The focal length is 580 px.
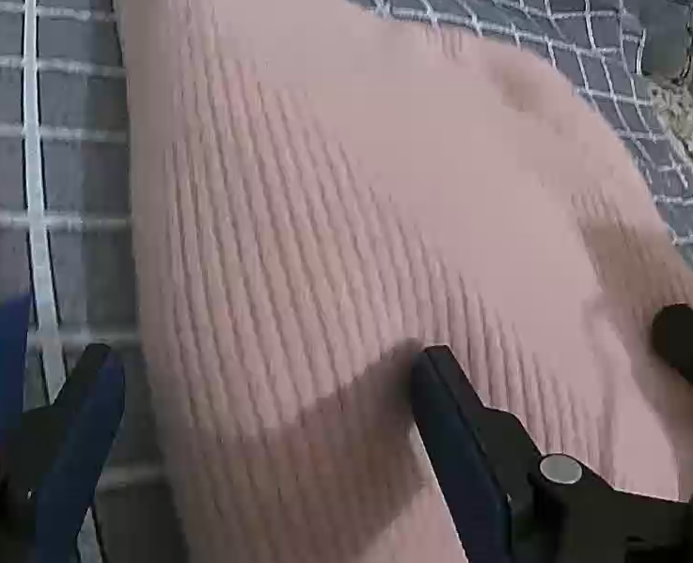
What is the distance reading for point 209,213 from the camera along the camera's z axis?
0.131 meters

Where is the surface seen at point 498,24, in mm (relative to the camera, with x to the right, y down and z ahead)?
(120, -188, 396)

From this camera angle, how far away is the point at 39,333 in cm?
13.7

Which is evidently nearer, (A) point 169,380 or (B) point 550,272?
(A) point 169,380

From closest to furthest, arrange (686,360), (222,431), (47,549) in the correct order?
(47,549) < (222,431) < (686,360)

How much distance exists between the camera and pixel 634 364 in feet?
0.546

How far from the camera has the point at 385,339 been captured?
125mm

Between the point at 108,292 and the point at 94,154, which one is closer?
the point at 108,292

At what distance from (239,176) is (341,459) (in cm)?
7.0

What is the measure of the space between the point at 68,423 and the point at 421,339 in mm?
76

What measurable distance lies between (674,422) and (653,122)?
42.4 centimetres

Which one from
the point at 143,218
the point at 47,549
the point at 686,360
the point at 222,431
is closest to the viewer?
the point at 47,549

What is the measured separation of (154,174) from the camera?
14.1 cm

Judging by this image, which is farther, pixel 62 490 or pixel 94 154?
pixel 94 154

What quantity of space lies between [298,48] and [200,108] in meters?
0.046

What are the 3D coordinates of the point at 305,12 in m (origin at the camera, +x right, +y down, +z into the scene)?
(-0.013, -0.096, 0.193)

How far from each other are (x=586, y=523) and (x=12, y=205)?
0.164m

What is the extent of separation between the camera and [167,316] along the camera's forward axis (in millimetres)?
123

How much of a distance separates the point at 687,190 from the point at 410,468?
461 millimetres

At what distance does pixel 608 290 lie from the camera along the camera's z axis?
0.593 ft

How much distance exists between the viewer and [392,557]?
10.9 centimetres

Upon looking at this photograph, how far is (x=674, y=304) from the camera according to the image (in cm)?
17.9

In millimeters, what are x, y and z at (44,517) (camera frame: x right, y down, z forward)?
(-40, 35, 68)
